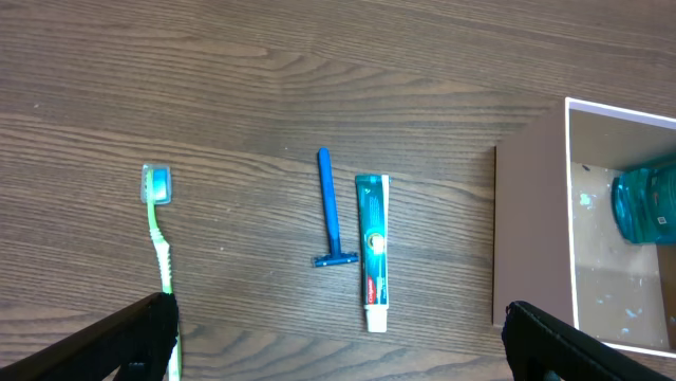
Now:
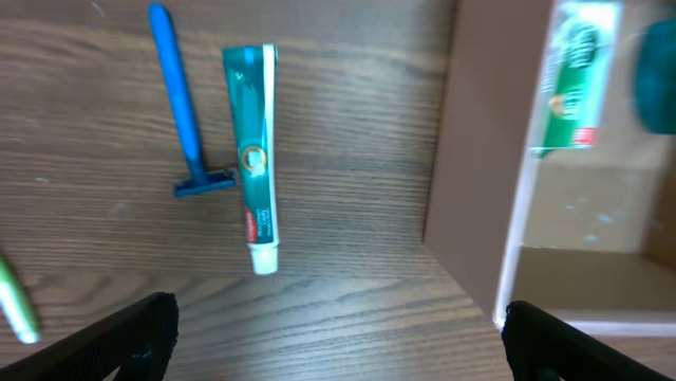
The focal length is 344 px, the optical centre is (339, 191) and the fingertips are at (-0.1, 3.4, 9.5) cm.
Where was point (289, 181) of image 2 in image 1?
[392, 264]
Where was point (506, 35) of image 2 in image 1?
[538, 171]
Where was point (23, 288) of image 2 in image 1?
[181, 335]
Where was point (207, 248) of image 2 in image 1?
[327, 313]
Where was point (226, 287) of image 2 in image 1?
[337, 350]
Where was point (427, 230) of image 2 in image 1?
[494, 312]
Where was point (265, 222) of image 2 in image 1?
[382, 288]
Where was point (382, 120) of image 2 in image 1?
[456, 226]
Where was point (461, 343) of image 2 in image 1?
out of view
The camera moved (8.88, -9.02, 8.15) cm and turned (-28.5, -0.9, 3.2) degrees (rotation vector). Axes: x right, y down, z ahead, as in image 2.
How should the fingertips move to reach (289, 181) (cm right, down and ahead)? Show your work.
In image 1: (392, 264)
Lens distortion: small
Without the rotation = (392, 264) rotated by (28.5, 0.9, -3.2) degrees = (398, 86)
Disparity in x = 398 - 289 = 109 px
Pixels from centre = 398 - 339 = 59 px
Depth = (focal length * move right - pixels from centre * move ahead) / disparity = (344 * 8.88 - 59 * 8.15) / 109 = (3054.72 - 480.85) / 109 = 2573.87 / 109 = 23.6 cm
Right of the camera = (x - centre x) * depth / focal length = (289 - 339) * 23.6 / 344 = -3.4 cm
Down from the camera = (y - centre y) * depth / focal length = (181 - 191) * 23.6 / 344 = -0.7 cm
Offset = (right, down, depth) - fingertips = (-3.4, -0.7, 23.6) - (-0.1, 3.4, 9.5) = (-3.3, -4.1, 14.1) cm
Would the fingertips close on that exact spot? no
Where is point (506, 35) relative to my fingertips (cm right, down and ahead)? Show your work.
In image 1: (538, 171)
Lens distortion: small
Without the rotation = (538, 171) rotated by (28.5, 0.9, -3.2) degrees = (576, -39)
Disparity in y = -39 - 35 = -74 px
Pixels from centre = -39 - 191 = -230 px
Depth = (focal length * move down - pixels from centre * move ahead) / disparity = (344 * (-9.02) - (-230) * 8.15) / (-74) = (-3102.88 - (-1874.5)) / (-74) = -1228.38 / (-74) = 16.6 cm
Right of the camera: about 8.2 cm
Down from the camera: about -7.6 cm
Offset = (right, down, depth) - fingertips = (8.2, -7.6, 16.6) - (-0.1, 3.4, 9.5) = (8.3, -11.0, 7.1) cm
Would the fingertips close on that exact spot? no
